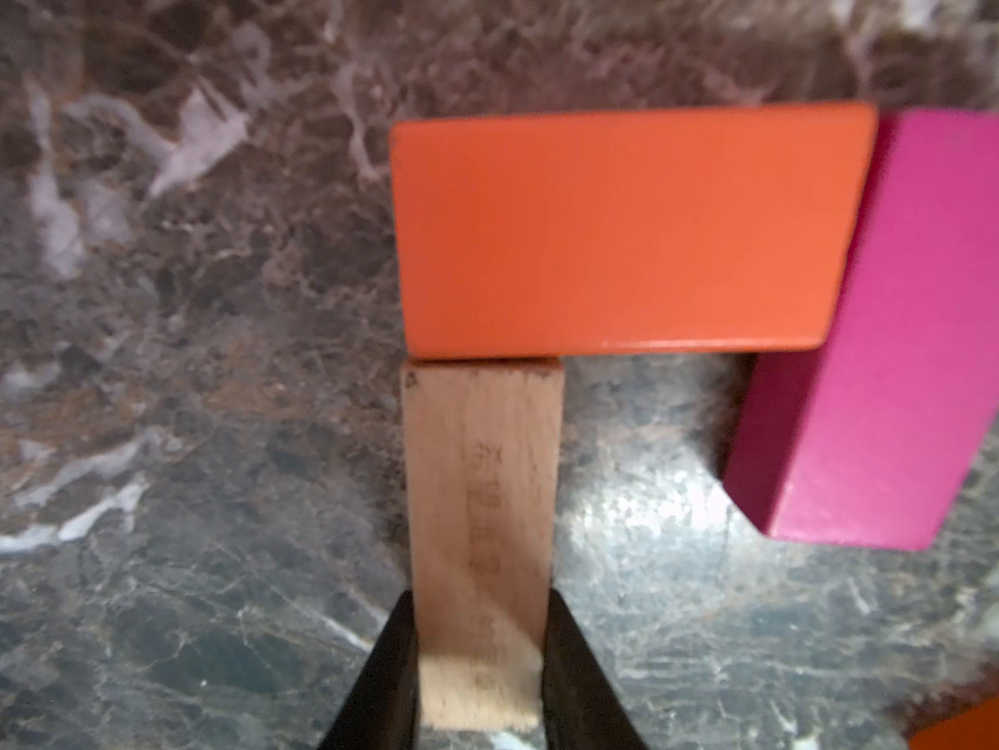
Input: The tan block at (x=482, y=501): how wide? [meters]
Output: 0.024 meters.
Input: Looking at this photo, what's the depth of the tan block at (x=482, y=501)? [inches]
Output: 2.8 inches.
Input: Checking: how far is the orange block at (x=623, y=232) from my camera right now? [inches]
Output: 2.2 inches.
